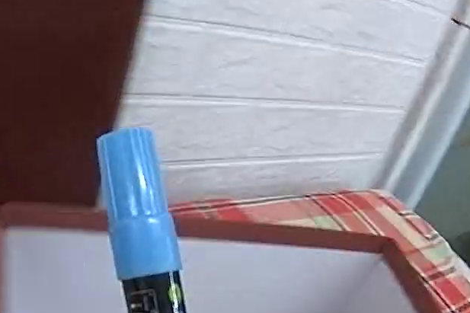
To push the light-blue cap at pixel (x=138, y=205) off the nearer of the photo's left and right edges, which side of it do I poke, right or left?
right
If you stood in front of the camera, facing it, which way, right or left, would you turn your head to look straight at the light-blue cap at pixel (x=138, y=205)?
right
